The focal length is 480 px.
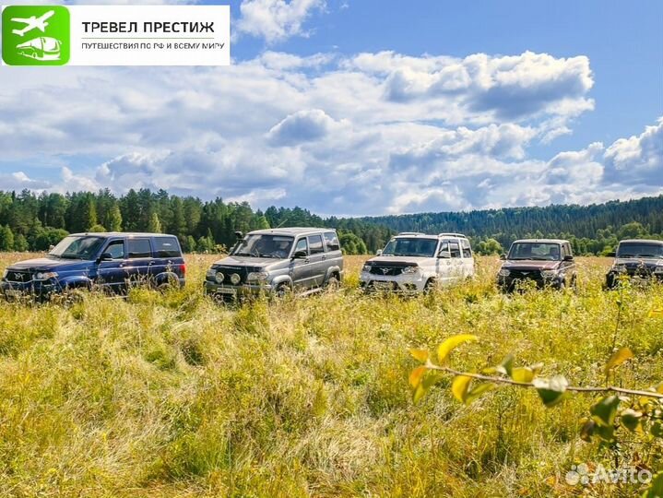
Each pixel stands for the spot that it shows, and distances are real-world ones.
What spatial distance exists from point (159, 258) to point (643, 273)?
14.3 meters

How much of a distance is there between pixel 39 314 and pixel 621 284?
9581 mm

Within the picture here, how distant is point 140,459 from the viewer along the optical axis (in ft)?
14.4

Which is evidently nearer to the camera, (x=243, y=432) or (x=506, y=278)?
(x=243, y=432)

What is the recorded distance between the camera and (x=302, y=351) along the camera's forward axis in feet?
23.5

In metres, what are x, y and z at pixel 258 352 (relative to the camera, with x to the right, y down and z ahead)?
(-1.00, 1.43, 6.61)

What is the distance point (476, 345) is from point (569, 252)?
35.7 feet

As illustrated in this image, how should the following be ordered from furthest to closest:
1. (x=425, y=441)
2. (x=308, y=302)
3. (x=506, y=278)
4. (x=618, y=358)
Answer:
(x=506, y=278) → (x=308, y=302) → (x=425, y=441) → (x=618, y=358)

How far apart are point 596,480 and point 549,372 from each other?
2.56 meters

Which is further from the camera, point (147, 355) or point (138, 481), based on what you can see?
point (147, 355)

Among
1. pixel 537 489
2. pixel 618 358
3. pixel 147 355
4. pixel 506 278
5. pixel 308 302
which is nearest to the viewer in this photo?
pixel 618 358

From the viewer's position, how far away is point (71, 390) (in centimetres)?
533

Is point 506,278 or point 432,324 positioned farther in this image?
point 506,278

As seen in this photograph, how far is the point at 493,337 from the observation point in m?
6.79

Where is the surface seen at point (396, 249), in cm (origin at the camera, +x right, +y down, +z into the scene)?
(197, 1, 1459)

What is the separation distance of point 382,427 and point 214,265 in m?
8.19

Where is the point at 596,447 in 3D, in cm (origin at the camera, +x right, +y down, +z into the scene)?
(215, 161, 389)

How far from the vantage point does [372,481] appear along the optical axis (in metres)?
4.05

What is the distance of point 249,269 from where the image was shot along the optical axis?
38.3 ft

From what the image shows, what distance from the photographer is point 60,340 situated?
7.32 meters

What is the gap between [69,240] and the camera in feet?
42.2

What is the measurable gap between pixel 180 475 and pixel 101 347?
133 inches

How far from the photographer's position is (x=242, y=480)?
3.94m
